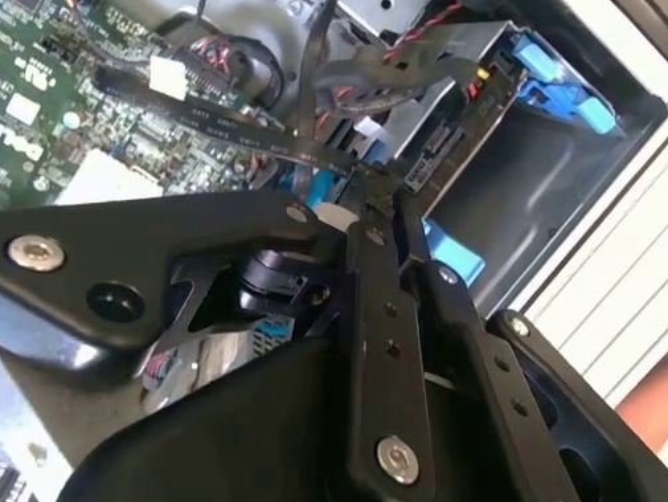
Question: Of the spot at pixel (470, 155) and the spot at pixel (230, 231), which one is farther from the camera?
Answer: the spot at pixel (470, 155)

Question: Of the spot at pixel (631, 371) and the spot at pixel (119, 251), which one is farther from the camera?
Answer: the spot at pixel (631, 371)

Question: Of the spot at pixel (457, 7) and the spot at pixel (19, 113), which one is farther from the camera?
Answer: the spot at pixel (19, 113)

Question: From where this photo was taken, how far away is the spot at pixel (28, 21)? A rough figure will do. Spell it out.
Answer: eleven inches

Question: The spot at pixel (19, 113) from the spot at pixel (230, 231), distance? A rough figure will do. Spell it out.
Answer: ten inches

